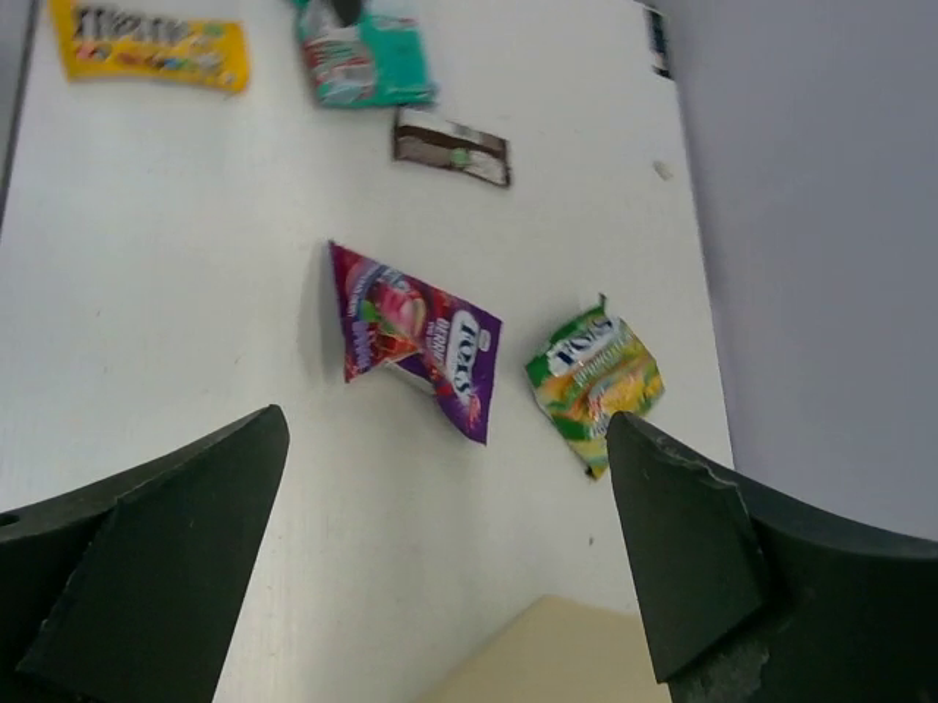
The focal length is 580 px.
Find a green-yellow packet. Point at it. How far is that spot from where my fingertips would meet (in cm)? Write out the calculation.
Where the fingertips would meet: pixel (445, 424), depth ≈ 14.9 cm
Green-yellow packet: pixel (594, 384), depth ≈ 54.5 cm
Ahead = object depth - fingertip depth = 54.5 - 14.9 = 39.6 cm
Right of the fingertips ≈ 12.5 cm
Down from the fingertips ≈ 0.6 cm
Straight-line distance = √(ahead² + right² + down²) = √(39.6² + 12.5² + 0.6²) = 41.5 cm
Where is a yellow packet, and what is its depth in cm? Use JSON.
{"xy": [147, 47], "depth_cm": 44.3}
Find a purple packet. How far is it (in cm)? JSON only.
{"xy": [418, 340], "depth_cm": 46.1}
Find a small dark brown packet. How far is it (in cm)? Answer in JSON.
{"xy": [452, 147], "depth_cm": 56.5}
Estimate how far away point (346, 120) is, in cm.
53.5
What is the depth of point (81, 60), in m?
0.428
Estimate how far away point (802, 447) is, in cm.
60.7
